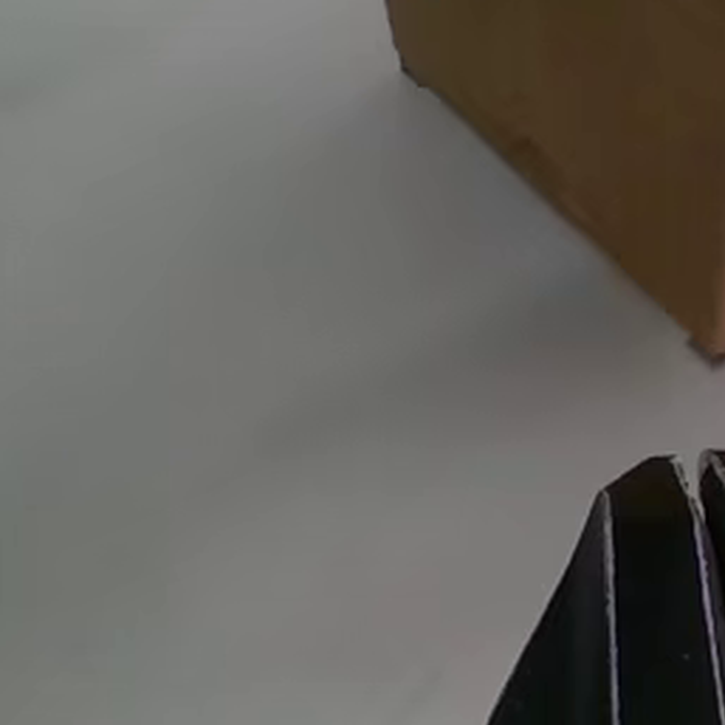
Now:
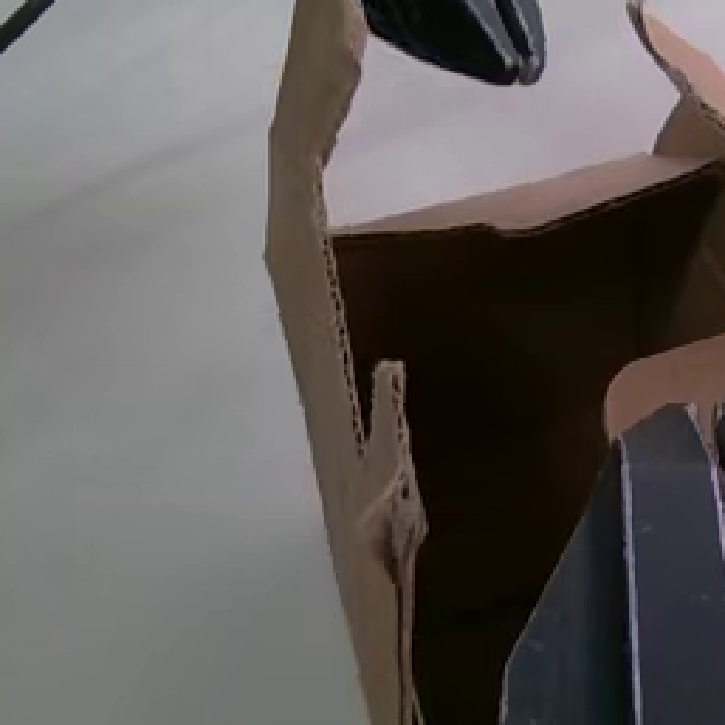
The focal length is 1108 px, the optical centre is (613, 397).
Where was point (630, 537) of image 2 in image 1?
on the gripper
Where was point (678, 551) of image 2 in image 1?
on the gripper
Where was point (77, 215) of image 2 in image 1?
out of view
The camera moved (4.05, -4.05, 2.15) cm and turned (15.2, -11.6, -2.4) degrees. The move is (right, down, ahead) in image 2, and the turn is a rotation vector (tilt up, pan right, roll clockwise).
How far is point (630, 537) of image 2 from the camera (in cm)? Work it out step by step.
In image 1: it moves with the camera, so can't triangulate
Depth ≈ 6.9 cm
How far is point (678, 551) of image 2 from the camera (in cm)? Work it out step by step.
In image 1: it moves with the camera, so can't triangulate
Depth ≈ 6.8 cm
